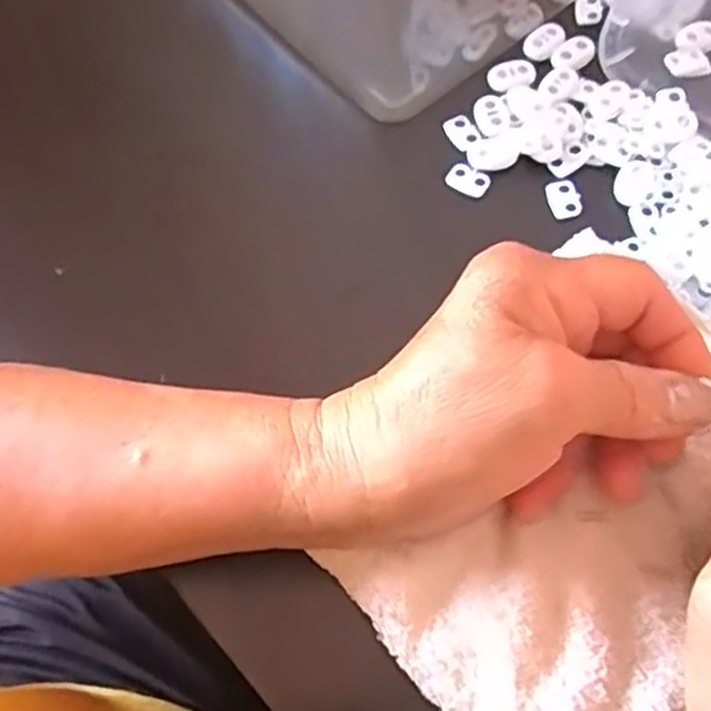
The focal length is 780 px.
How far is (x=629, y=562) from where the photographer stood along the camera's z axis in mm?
265

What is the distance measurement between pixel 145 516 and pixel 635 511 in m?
0.166

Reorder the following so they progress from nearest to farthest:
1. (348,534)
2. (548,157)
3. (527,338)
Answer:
(527,338) → (348,534) → (548,157)

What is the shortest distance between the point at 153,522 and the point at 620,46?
292 mm

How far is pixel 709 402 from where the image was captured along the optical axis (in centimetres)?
24.0

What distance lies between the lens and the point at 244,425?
238mm

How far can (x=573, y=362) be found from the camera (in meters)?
0.219

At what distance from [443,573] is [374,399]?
0.241 feet

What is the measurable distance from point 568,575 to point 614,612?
0.062ft

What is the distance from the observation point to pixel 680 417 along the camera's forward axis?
0.778 feet

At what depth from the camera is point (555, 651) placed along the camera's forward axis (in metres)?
0.249

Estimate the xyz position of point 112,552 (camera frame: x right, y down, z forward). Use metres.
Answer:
(-0.077, 0.063, 0.248)

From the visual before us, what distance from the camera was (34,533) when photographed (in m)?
0.248

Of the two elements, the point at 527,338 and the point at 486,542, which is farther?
the point at 486,542

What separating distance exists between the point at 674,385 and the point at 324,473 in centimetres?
11.1

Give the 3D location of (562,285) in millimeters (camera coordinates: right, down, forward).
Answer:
(60, -20, 228)

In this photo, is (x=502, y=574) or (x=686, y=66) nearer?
(x=502, y=574)

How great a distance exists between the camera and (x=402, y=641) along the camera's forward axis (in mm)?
257

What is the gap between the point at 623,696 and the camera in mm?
243

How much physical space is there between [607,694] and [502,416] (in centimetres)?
10.3

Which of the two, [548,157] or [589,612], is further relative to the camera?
[548,157]

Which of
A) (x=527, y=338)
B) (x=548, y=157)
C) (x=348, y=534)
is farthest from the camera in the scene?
(x=548, y=157)

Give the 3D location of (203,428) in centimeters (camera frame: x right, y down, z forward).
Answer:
(-4.7, 2.3, 24.0)
